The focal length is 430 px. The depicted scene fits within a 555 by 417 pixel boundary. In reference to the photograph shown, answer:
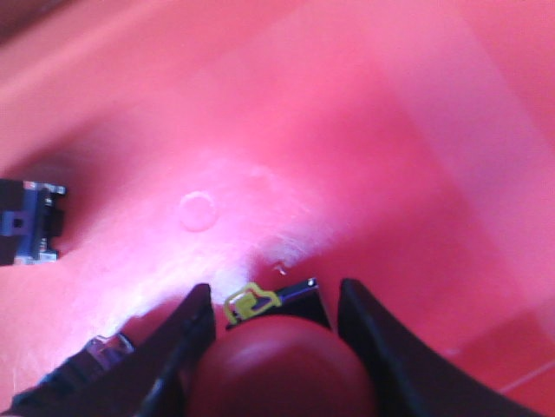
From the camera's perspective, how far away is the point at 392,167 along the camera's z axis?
0.157 meters

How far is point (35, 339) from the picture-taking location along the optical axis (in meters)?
0.168

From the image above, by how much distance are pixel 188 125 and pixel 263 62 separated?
0.124 feet

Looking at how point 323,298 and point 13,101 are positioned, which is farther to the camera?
point 13,101

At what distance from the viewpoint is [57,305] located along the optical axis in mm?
168

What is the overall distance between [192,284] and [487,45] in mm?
140

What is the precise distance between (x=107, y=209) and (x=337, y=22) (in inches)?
4.53

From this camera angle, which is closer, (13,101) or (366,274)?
(366,274)

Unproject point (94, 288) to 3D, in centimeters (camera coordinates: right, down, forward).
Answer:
(-7.0, 3.5, 16.7)

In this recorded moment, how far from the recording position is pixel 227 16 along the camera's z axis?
6.66 inches

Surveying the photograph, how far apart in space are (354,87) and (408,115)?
0.023 m

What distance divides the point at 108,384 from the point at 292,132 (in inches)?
4.45

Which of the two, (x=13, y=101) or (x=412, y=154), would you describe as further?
(x=13, y=101)

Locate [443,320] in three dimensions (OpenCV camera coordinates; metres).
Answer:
(0.059, 0.043, 0.151)

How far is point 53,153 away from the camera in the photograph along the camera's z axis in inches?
6.81

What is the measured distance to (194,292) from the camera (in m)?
0.105

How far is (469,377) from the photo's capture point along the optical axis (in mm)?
71

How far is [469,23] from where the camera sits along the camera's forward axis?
15.9cm

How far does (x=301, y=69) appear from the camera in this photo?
0.164 m

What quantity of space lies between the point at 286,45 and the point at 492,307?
0.396 ft

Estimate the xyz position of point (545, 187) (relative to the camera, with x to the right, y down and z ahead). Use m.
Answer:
(0.095, -0.004, 0.151)
